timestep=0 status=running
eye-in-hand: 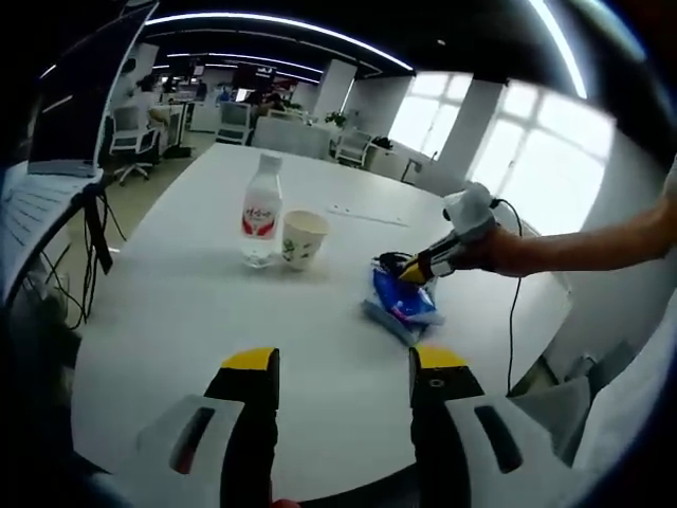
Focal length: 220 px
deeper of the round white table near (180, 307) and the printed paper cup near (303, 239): the printed paper cup
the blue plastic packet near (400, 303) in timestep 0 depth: 0.34 m
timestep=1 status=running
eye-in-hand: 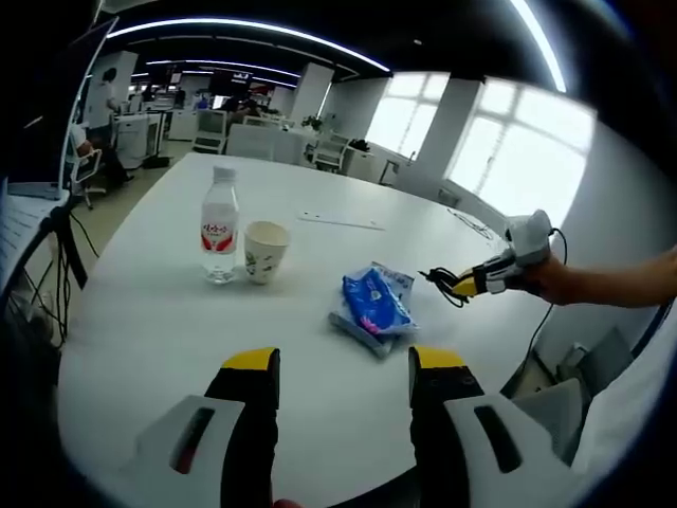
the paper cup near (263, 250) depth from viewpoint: 0.30 m
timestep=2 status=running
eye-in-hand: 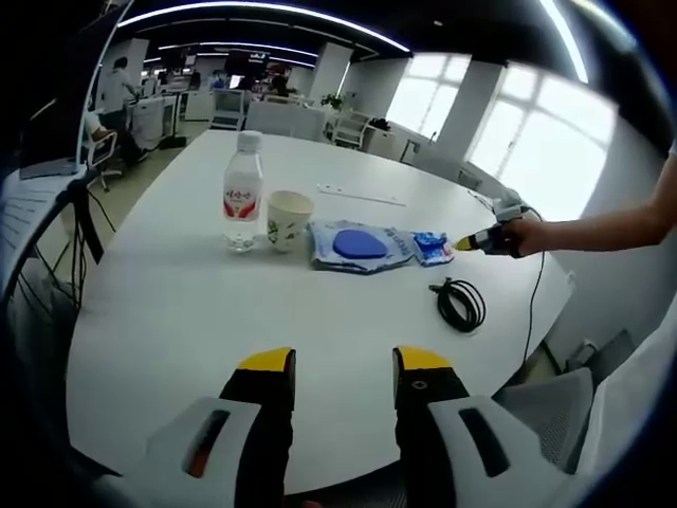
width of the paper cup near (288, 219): 0.06 m
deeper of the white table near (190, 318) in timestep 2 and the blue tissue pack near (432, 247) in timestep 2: the blue tissue pack
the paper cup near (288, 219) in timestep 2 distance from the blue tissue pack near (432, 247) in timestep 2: 0.34 m
